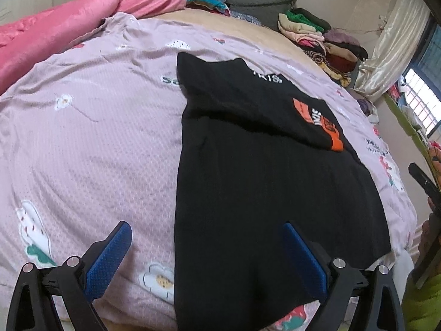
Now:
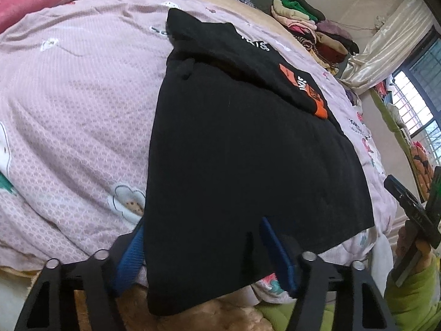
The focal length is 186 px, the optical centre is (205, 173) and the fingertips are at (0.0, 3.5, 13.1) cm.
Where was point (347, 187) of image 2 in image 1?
[362, 221]
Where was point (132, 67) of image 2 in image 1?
[148, 135]
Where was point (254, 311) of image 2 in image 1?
out of view
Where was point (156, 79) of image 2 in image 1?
[173, 147]
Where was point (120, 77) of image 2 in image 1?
[138, 150]
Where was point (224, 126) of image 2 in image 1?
[241, 197]
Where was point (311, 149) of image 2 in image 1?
[326, 195]
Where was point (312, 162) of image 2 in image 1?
[327, 210]
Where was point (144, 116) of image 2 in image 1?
[166, 197]
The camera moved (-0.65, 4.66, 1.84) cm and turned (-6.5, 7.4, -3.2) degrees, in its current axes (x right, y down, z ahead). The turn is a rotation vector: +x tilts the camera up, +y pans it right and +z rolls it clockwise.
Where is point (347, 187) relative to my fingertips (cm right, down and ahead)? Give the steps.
Same point in image 1: (362, 221)
Lens distortion: too large to triangulate
Estimated depth: about 23.9 cm
Right of the camera: about 23.4 cm
Down from the camera: about 2.3 cm
From the fingertips = (right, down, depth) - fingertips = (23.4, 2.3, 23.9) - (0.0, 3.5, 13.1) = (23.4, -1.2, 10.8) cm
Would the fingertips close on that exact spot? no
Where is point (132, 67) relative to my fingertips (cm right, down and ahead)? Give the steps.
Same point in image 1: (148, 135)
Lens distortion: too large to triangulate
Estimated depth: about 16.7 cm
Right of the camera: about -8.0 cm
Down from the camera: about -11.5 cm
From the fingertips = (right, down, depth) - fingertips = (-8.0, -11.5, 16.7) - (0.0, 3.5, 13.1) = (-8.0, -15.0, 3.6) cm
Would the fingertips close on that exact spot? no
